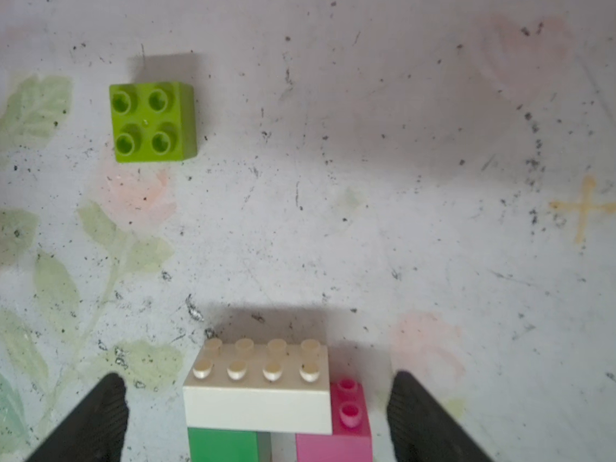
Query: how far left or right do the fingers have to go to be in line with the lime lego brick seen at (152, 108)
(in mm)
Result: Left by 45 mm
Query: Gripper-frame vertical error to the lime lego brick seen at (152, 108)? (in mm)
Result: Up by 45 mm
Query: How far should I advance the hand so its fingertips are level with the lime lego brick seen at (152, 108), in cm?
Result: 8.5 cm
